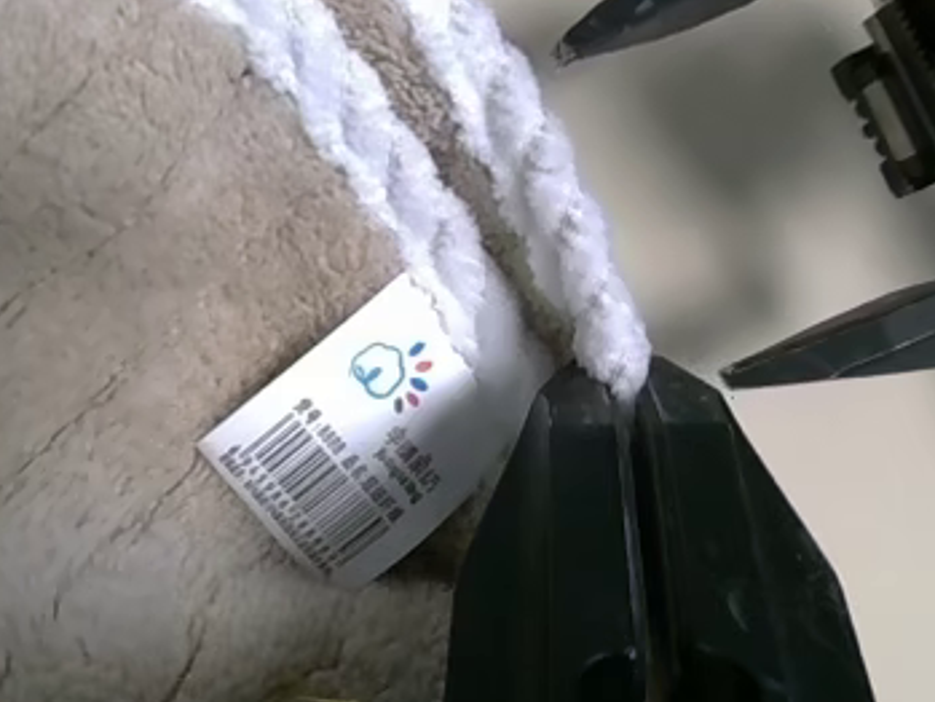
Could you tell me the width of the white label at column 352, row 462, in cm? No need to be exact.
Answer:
Around 3 cm.
